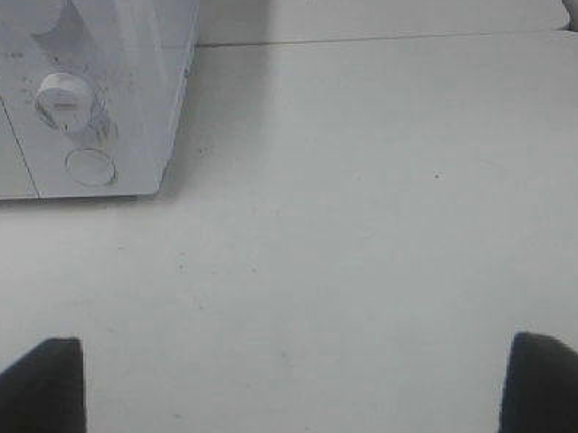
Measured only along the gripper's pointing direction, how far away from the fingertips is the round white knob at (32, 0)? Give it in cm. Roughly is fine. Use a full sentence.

The approach-axis offset between the TCP and the round white knob at (32, 0) is 35 centimeters.

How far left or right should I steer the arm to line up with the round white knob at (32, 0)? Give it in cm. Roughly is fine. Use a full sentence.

The left/right gap between the gripper fingers and the round white knob at (32, 0) measures 15 centimeters left.

